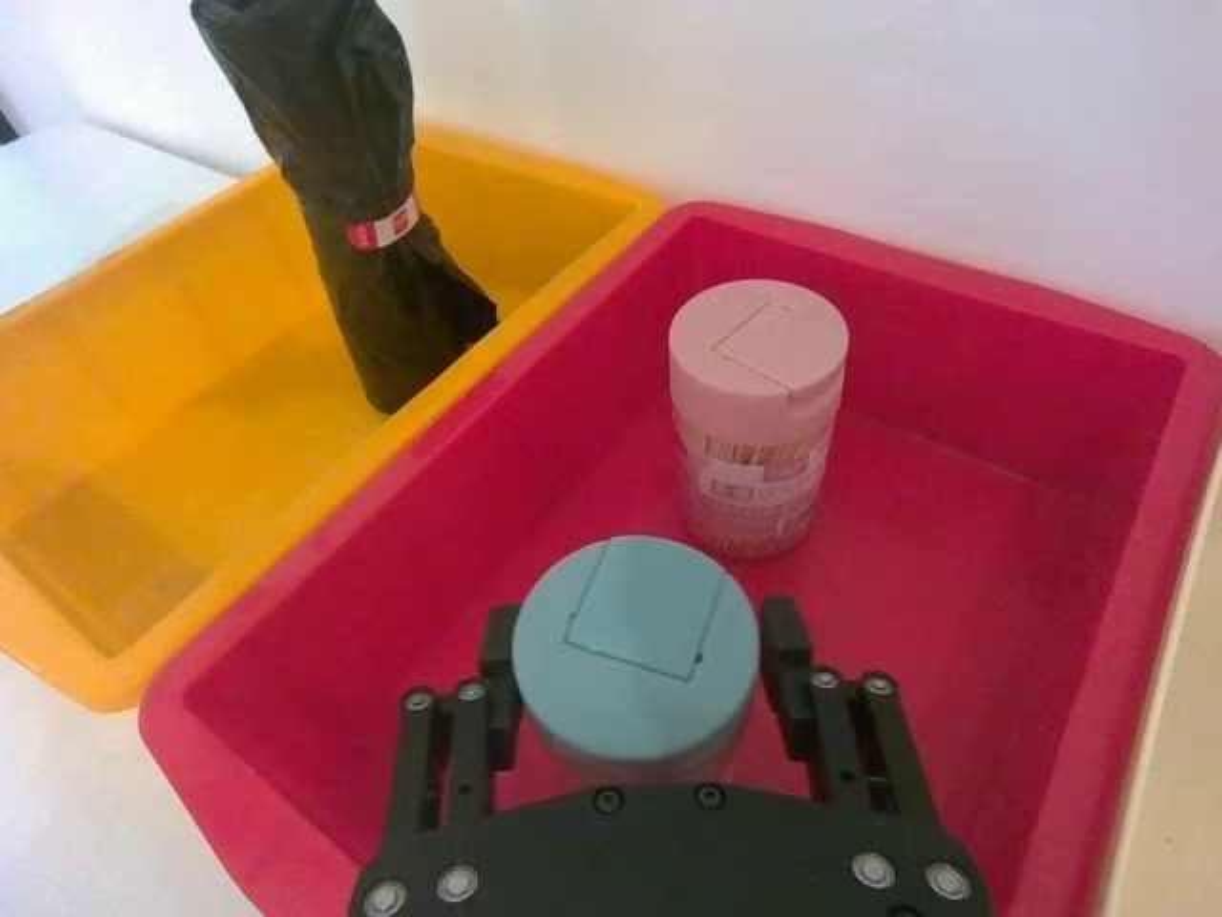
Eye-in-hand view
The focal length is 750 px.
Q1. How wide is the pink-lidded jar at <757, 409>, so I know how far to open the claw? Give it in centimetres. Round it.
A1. 5 cm

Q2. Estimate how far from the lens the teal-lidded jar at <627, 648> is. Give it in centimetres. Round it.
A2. 15 cm

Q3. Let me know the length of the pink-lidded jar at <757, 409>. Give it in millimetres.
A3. 88 mm

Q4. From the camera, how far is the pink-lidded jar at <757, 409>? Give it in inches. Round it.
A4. 8 in

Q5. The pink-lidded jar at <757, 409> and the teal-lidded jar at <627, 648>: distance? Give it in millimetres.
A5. 79 mm

